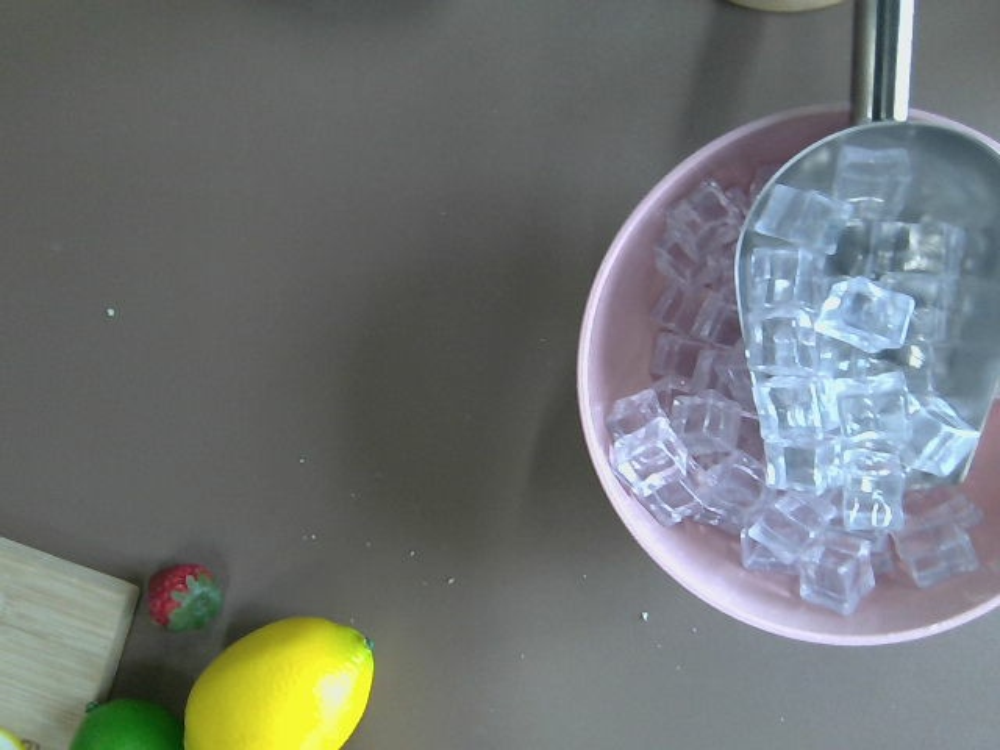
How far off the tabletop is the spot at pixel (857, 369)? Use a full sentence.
Measured up from the tabletop, the spot at pixel (857, 369) is at 8.7 cm.
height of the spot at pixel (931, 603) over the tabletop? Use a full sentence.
The spot at pixel (931, 603) is 8.6 cm above the tabletop.
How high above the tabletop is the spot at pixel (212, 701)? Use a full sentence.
The spot at pixel (212, 701) is 5.7 cm above the tabletop.
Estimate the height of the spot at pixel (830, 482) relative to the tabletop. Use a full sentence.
The spot at pixel (830, 482) is 8.5 cm above the tabletop.
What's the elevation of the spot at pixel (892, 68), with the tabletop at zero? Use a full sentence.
Relative to the tabletop, the height of the spot at pixel (892, 68) is 11.7 cm.
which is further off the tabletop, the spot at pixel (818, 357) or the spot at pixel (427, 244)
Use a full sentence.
The one that's higher is the spot at pixel (818, 357).
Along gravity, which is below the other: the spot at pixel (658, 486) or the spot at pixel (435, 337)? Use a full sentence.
The one that's lower is the spot at pixel (435, 337).
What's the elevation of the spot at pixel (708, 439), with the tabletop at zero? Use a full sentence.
Measured up from the tabletop, the spot at pixel (708, 439) is at 5.9 cm.
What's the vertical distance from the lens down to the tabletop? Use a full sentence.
The lens's height over the tabletop is 36.9 cm.
